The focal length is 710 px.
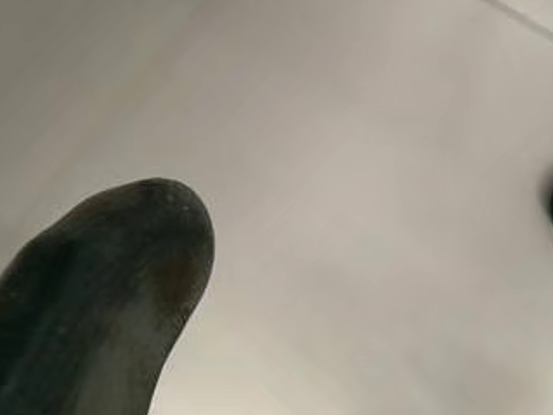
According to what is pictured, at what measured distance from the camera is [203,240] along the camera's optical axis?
0.098 m

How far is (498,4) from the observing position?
2.476 feet

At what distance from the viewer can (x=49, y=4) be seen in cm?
87.2

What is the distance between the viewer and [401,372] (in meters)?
0.647

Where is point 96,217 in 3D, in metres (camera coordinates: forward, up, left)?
(0.083, -0.001, 0.020)

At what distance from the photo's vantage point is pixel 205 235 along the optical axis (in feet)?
0.326

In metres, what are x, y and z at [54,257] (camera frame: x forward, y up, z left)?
(0.075, -0.005, 0.022)

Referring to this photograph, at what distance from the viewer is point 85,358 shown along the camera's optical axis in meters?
0.067

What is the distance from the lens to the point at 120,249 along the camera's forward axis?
0.078 m

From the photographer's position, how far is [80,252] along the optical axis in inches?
2.98

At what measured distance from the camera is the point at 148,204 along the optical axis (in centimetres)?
8.8

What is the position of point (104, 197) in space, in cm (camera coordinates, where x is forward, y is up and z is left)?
(8.9, 0.1, 2.1)
